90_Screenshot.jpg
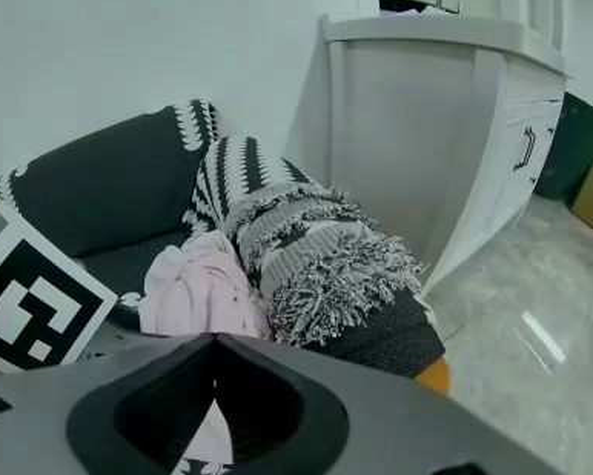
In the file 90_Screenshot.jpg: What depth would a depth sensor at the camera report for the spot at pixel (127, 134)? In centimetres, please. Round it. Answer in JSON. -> {"answer_cm": 41}
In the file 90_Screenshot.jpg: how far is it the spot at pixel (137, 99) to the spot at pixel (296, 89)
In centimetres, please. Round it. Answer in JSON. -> {"answer_cm": 45}
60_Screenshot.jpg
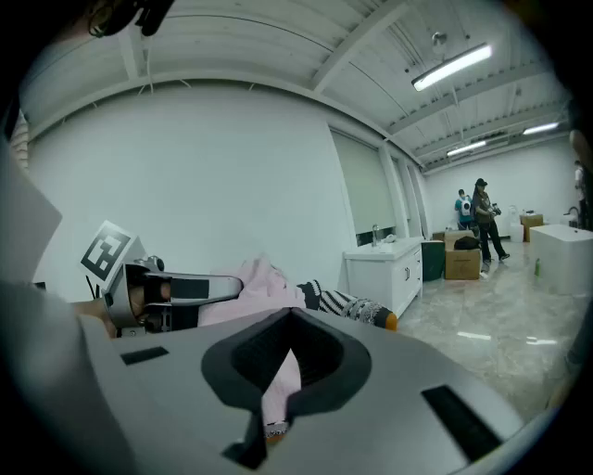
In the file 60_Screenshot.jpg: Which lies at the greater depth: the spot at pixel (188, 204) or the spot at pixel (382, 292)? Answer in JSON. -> {"answer": "spot at pixel (382, 292)"}
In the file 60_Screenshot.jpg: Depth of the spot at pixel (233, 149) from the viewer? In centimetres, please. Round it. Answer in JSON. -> {"answer_cm": 98}
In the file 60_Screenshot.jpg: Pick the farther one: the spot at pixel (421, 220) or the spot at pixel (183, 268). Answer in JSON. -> {"answer": "spot at pixel (421, 220)"}
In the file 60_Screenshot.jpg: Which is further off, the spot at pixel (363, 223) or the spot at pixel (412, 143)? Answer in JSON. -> {"answer": "spot at pixel (412, 143)"}
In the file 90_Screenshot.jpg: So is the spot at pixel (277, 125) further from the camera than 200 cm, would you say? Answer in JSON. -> {"answer": false}
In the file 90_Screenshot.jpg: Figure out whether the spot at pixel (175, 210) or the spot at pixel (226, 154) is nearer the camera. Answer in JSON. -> {"answer": "spot at pixel (226, 154)"}
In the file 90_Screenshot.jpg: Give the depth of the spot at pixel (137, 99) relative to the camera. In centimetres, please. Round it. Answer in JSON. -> {"answer_cm": 42}
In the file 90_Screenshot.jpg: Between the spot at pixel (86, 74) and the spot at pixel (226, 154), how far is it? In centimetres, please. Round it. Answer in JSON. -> {"answer_cm": 42}
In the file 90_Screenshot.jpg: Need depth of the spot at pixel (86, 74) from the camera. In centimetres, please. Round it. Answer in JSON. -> {"answer_cm": 32}
